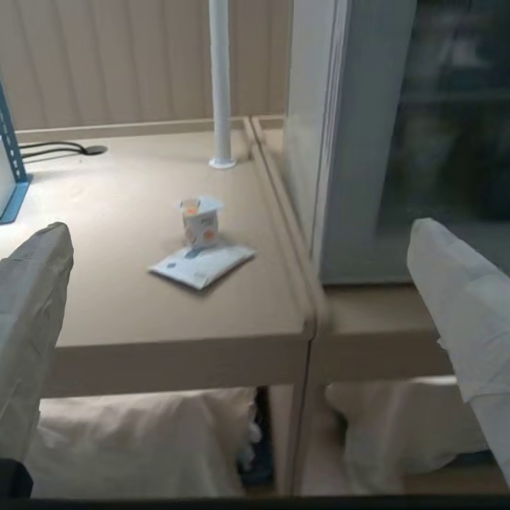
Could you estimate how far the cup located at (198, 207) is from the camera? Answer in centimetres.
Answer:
66.3
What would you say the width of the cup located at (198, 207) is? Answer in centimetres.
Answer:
5.0
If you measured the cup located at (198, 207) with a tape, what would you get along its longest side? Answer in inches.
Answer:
2.9
